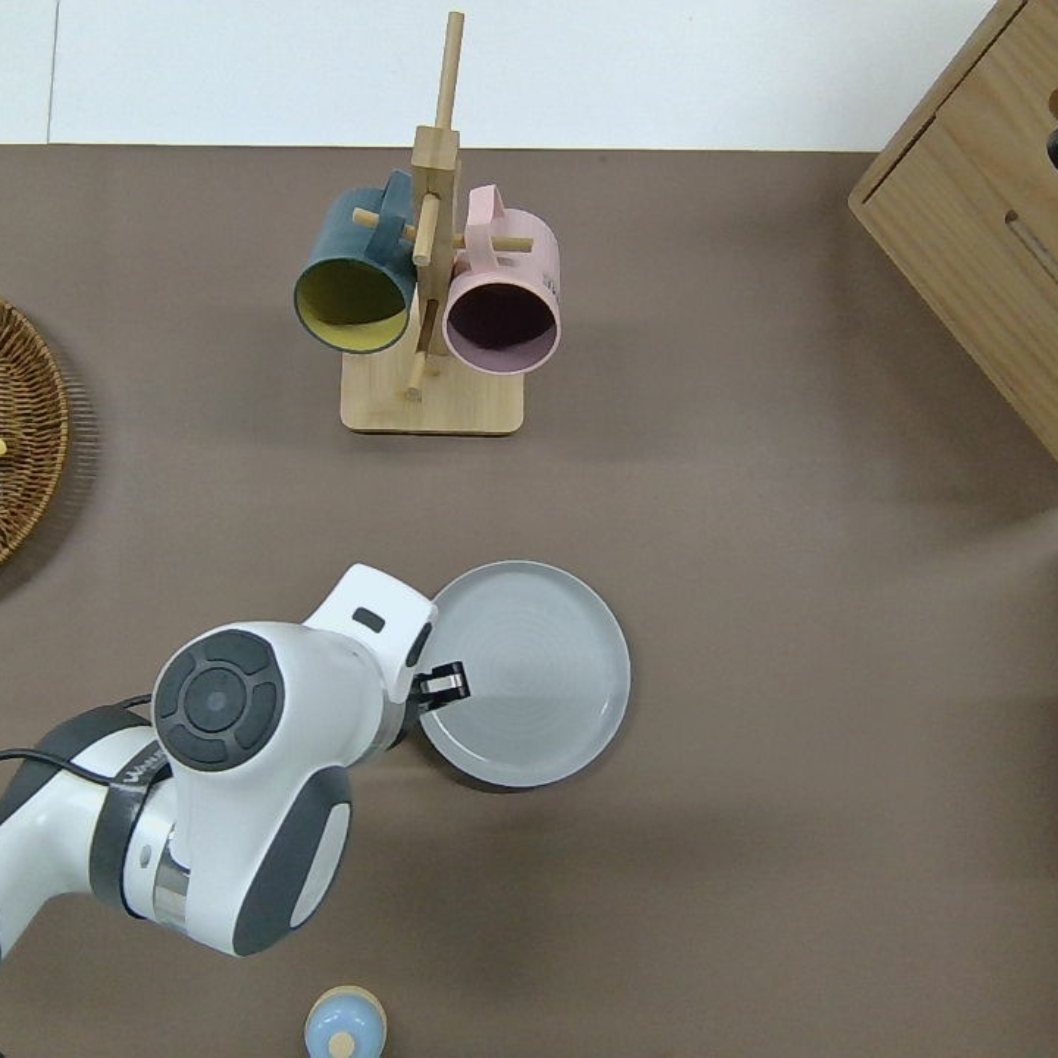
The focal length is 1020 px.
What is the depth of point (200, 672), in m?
0.51
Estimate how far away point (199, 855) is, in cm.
51.4
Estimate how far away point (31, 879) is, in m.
0.53
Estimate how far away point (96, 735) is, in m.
0.57
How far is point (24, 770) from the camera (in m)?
0.55
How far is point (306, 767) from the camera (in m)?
0.53
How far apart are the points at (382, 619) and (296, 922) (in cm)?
18.4
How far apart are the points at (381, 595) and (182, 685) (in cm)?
17.0
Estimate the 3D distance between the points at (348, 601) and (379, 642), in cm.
3.5
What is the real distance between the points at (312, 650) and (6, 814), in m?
0.18
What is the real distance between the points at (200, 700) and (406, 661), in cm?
16.3
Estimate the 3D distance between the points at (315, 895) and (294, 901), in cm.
3.7
